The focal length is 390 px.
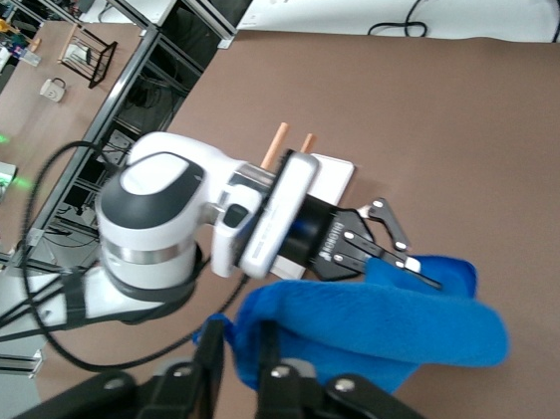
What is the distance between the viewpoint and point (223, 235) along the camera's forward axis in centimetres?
32.9

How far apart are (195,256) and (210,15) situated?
897 millimetres

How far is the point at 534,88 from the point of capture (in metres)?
0.558

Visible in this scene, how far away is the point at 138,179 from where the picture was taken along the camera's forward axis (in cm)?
32.6

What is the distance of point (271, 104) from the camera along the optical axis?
90.1 centimetres

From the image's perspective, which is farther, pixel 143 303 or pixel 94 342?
pixel 94 342

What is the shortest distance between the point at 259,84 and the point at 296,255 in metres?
0.694

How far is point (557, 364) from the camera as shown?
0.435m

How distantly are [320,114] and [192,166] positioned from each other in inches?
19.87

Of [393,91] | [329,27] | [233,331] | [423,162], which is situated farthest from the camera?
[329,27]

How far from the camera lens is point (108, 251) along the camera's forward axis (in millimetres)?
342

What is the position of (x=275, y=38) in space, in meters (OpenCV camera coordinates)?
(-0.012, -0.446, 0.994)

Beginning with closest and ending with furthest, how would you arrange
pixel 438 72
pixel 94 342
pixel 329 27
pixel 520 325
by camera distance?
pixel 520 325
pixel 438 72
pixel 329 27
pixel 94 342

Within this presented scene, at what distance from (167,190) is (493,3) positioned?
64.8 centimetres

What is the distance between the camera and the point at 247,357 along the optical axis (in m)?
0.154

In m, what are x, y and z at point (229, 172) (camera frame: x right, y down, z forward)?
(-0.046, -0.034, 0.349)

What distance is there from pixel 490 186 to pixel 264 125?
0.504 meters

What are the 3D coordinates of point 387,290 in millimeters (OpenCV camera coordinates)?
(51, 38, 185)

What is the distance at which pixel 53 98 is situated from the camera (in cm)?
187.0

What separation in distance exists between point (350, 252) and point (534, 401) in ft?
0.940

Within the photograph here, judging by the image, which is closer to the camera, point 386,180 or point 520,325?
point 520,325

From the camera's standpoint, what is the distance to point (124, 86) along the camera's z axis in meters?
1.537

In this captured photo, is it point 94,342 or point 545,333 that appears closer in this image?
point 545,333
